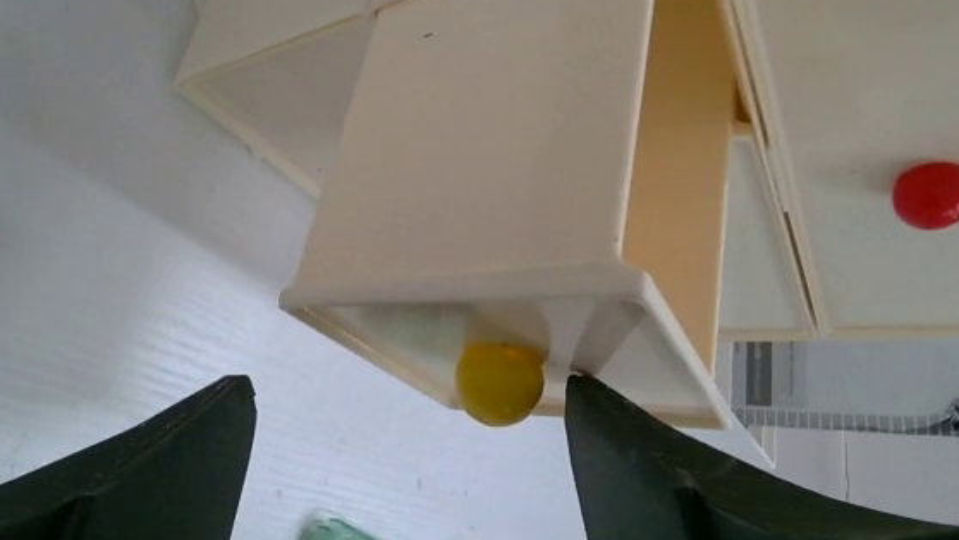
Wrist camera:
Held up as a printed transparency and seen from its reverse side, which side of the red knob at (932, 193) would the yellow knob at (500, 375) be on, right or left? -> Right.
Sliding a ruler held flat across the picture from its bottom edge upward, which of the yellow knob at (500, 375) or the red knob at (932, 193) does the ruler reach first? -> The yellow knob.
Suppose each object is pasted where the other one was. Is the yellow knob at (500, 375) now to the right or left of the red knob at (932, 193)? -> Right.
